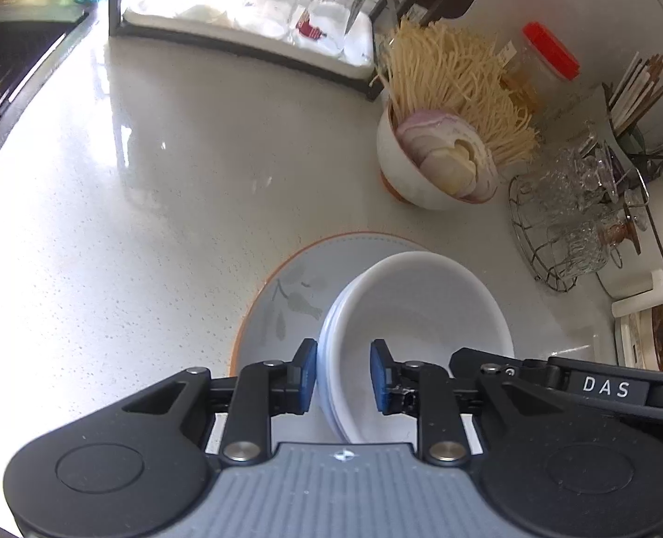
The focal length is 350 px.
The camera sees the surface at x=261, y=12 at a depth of 29.5cm.
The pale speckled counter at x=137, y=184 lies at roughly 21.4cm from the camera.
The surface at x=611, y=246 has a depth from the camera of 29.3cm.
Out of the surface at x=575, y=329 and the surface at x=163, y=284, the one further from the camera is the surface at x=575, y=329.
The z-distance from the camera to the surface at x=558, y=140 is 41.0cm.
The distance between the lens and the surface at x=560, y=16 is 29.6cm.
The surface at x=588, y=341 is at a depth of 38.7cm.
